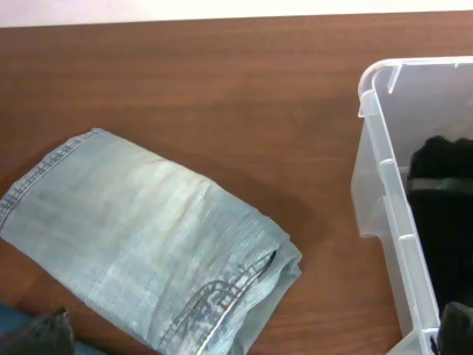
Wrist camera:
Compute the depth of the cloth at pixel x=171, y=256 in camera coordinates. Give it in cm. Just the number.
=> 30.9
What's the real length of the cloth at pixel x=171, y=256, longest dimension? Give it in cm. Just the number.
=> 25.0
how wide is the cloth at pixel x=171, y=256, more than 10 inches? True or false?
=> false
